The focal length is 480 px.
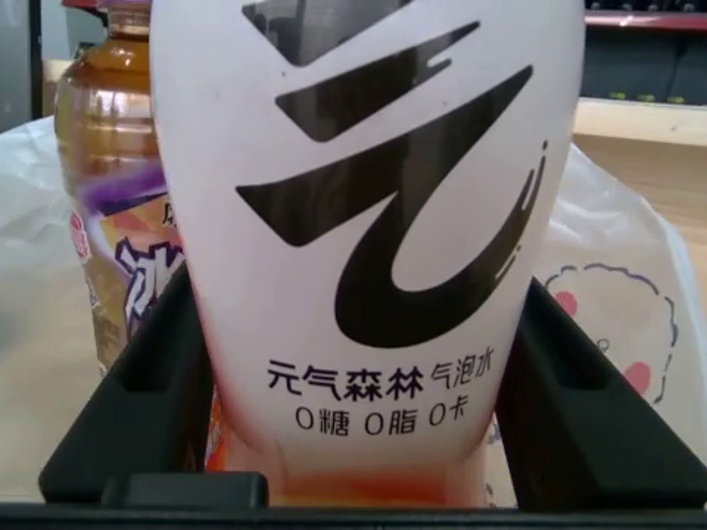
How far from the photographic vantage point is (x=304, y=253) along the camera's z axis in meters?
0.06

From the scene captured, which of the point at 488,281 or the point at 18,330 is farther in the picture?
the point at 18,330

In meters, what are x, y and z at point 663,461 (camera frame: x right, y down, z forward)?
(0.043, 0.028, 0.072)

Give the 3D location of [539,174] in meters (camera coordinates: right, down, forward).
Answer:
(0.025, -0.012, 0.067)

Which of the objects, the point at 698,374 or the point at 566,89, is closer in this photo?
the point at 566,89

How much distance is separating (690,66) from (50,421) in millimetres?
1966

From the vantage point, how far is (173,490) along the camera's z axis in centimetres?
5.9

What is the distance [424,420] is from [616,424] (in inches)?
1.13

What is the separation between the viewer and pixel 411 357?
72 mm

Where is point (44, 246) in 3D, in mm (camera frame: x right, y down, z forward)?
(-172, -10, 252)

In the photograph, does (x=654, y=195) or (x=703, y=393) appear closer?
(x=703, y=393)

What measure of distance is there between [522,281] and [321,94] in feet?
0.15

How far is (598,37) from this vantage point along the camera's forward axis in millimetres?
1631

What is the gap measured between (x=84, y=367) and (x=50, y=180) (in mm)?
104

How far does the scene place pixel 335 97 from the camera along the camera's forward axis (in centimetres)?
5.4

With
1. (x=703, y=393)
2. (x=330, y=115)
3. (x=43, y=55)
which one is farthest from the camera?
(x=43, y=55)

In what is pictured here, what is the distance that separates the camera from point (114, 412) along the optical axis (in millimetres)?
73

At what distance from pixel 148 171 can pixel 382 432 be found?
0.383ft

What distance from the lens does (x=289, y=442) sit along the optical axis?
80mm

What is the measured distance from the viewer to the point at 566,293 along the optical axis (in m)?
0.20

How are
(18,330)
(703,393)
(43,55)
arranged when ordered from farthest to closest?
(43,55) → (18,330) → (703,393)

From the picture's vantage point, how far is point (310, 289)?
0.07 m
